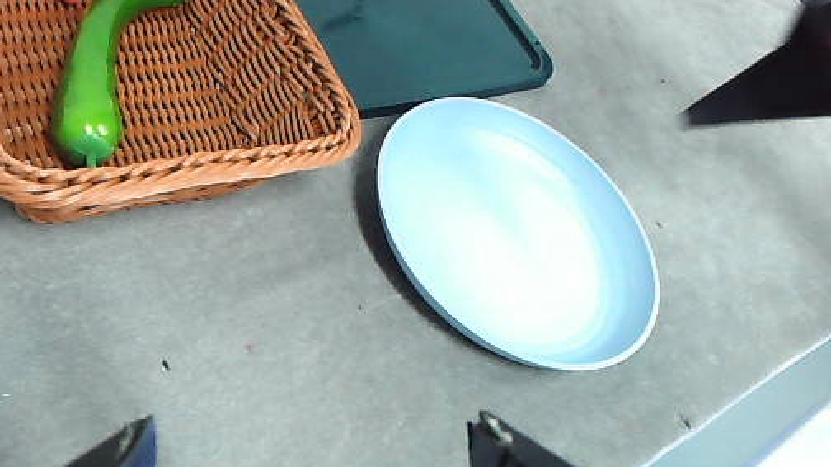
1. For the brown wicker basket at 234,98 to come late in a sideways sweep across the picture, which side should the sweep start on, left or right?
Right.
2. If the centre marker had to be moved to sit on the glossy dark-green pepper at 89,122, should the marker go left or right?
Left.
